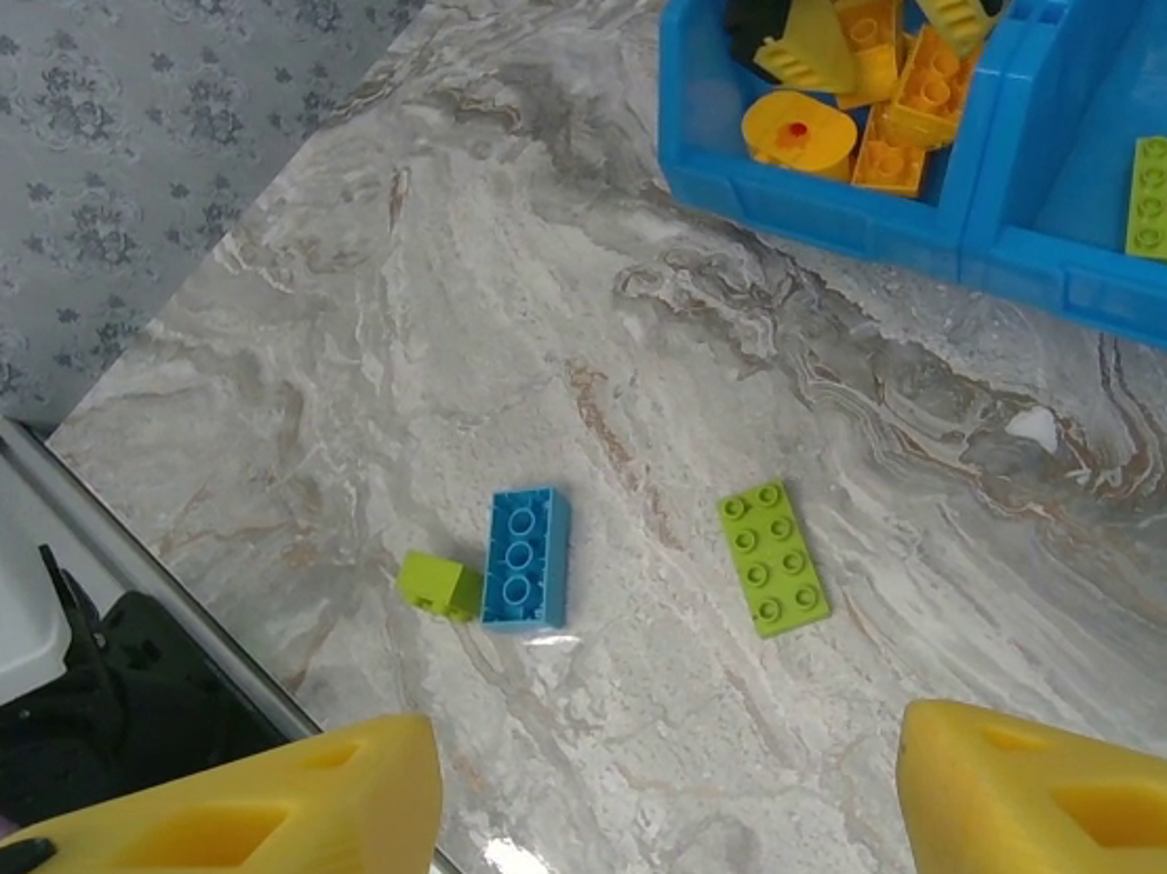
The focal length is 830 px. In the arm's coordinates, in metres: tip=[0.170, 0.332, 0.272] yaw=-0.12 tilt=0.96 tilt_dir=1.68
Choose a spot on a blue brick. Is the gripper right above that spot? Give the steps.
Blue brick: pixel (531, 519)
Going straight down, the gripper lands at: (877, 827)
Error right in the picture ~ -0.136 m
Error up in the picture ~ 0.133 m
Picture right, in the arm's axes = (cos(yaw), sin(yaw)) = (cos(-0.12), sin(-0.12)) = (0.993, -0.120)
Picture up, in the arm's axes = (-sin(yaw), cos(yaw)) = (0.120, 0.993)
Move = error right * picture right + error up * picture up = -0.136 * (0.993, -0.120) + 0.133 * (0.120, 0.993) = (-0.119, 0.148) m
Goal = tip + move = (0.170, 0.332) + (-0.119, 0.148) = (0.051, 0.480) m
Length of the move = sqrt((-0.119)**2 + 0.148**2) = 0.190 m
Lined up (within 0.02 m)? 0.190 >= 0.02, so no
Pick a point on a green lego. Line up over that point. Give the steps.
Green lego: pixel (774, 565)
Going straight down, the gripper lands at: (877, 827)
Error right in the picture ~ -0.028 m
Error up in the picture ~ 0.102 m
Picture right, in the arm's axes = (cos(yaw), sin(yaw)) = (cos(-0.12), sin(-0.12)) = (0.993, -0.120)
Picture up, in the arm's axes = (-sin(yaw), cos(yaw)) = (0.120, 0.993)
Move = error right * picture right + error up * picture up = -0.028 * (0.993, -0.120) + 0.102 * (0.120, 0.993) = (-0.016, 0.105) m
Goal = tip + move = (0.170, 0.332) + (-0.016, 0.105) = (0.154, 0.437) m
Length of the move = sqrt((-0.016)**2 + 0.105**2) = 0.106 m
Lined up already (within 0.02 m)? 0.106 >= 0.02, so no
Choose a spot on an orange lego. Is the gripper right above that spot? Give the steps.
Orange lego: pixel (892, 169)
Going straight down, the gripper lands at: (877, 827)
Error right in the picture ~ 0.049 m
Error up in the picture ~ 0.285 m
Picture right, in the arm's axes = (cos(yaw), sin(yaw)) = (cos(-0.12), sin(-0.12)) = (0.993, -0.120)
Picture up, in the arm's axes = (-sin(yaw), cos(yaw)) = (0.120, 0.993)
Move = error right * picture right + error up * picture up = 0.049 * (0.993, -0.120) + 0.285 * (0.120, 0.993) = (0.083, 0.277) m
Goal = tip + move = (0.170, 0.332) + (0.083, 0.277) = (0.253, 0.609) m
Length of the move = sqrt(0.083**2 + 0.277**2) = 0.289 m
Lined up (within 0.02 m)? 0.289 >= 0.02, so no
